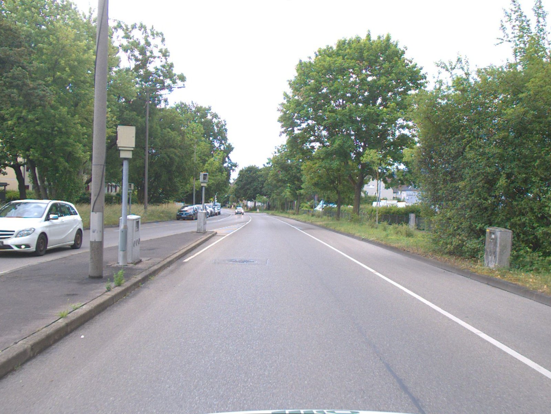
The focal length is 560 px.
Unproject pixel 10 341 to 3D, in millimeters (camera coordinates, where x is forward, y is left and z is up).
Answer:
(5612, 2642, -1280)

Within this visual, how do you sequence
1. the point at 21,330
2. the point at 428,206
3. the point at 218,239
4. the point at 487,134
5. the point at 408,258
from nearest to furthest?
the point at 21,330, the point at 487,134, the point at 408,258, the point at 428,206, the point at 218,239

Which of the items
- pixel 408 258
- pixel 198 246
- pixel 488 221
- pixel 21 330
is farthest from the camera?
pixel 198 246

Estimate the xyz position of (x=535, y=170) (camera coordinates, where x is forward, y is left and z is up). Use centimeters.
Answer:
(1307, -618, 83)

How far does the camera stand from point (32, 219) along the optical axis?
16.2 metres

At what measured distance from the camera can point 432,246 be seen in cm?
1728

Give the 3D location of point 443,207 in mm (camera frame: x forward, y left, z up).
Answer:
(16470, -5009, -14)

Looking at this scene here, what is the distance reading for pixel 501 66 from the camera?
1434cm

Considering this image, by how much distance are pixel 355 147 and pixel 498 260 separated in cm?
2531

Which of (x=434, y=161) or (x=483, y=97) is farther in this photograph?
(x=434, y=161)

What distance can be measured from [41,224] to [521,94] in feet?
45.1

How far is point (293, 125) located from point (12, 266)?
3391 centimetres

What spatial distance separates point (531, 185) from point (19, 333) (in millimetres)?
11483

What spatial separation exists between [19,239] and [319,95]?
28174 millimetres

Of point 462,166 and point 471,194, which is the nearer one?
point 471,194

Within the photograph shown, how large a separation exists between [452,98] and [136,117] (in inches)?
1507

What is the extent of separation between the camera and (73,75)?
115 feet

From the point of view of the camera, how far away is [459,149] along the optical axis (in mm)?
14526

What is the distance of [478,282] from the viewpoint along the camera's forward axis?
1169 centimetres

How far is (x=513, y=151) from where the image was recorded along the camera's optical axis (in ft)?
43.4

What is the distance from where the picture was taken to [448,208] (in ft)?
60.6

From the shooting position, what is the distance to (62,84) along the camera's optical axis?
3442 centimetres

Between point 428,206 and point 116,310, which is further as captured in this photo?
point 428,206
